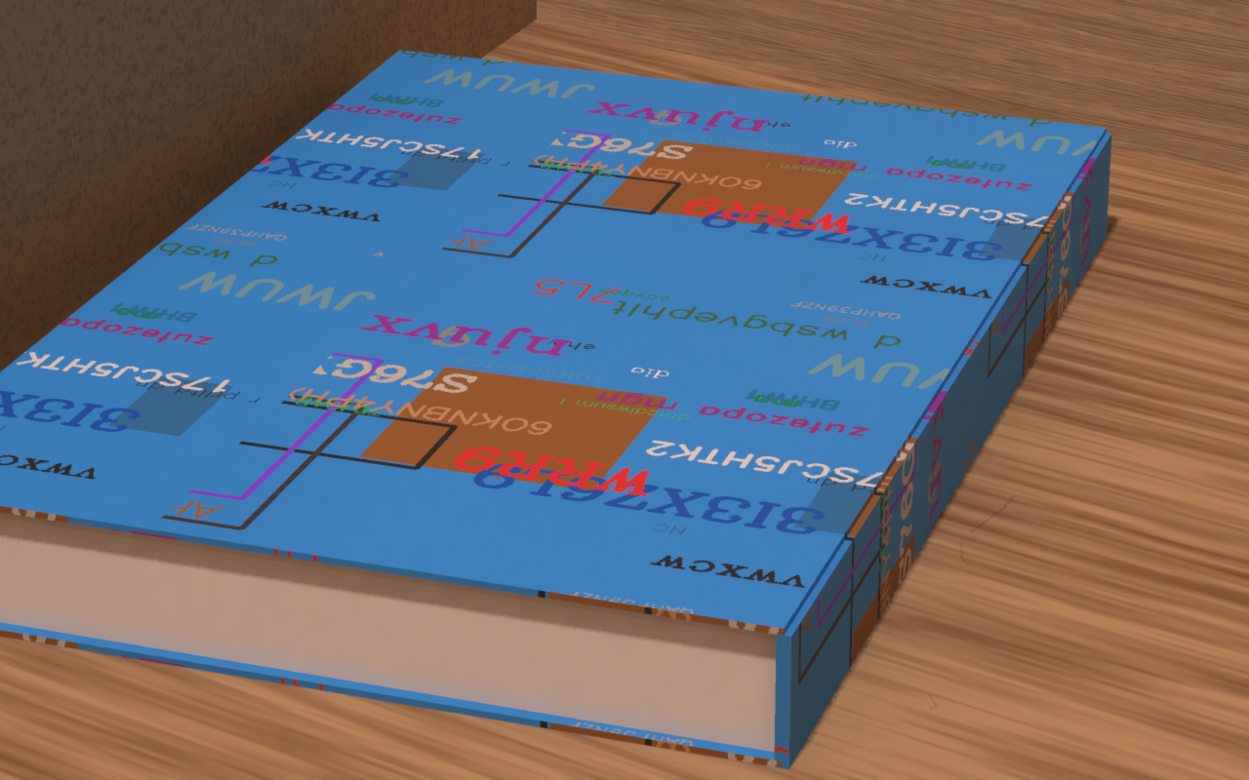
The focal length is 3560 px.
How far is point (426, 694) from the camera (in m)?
0.475
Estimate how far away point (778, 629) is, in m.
0.451
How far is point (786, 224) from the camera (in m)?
0.577
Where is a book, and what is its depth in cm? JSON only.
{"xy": [545, 398], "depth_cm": 51.5}
